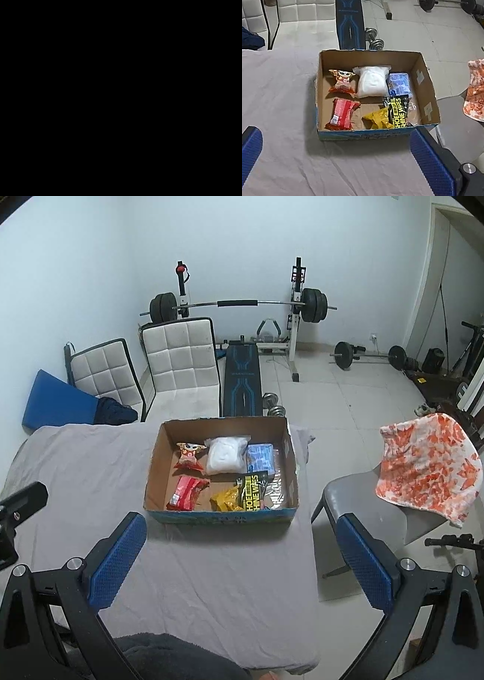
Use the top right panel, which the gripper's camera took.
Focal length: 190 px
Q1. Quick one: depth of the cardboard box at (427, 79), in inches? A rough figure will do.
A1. About 24 inches.

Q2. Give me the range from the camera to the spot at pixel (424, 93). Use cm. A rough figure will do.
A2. About 62 centimetres.

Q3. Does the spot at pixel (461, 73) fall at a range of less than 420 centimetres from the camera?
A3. Yep.

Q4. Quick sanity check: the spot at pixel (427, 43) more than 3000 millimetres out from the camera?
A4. Nope.

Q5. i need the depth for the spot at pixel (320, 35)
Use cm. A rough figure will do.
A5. About 120 centimetres.

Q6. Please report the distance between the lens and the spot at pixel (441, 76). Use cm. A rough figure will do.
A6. About 175 centimetres.

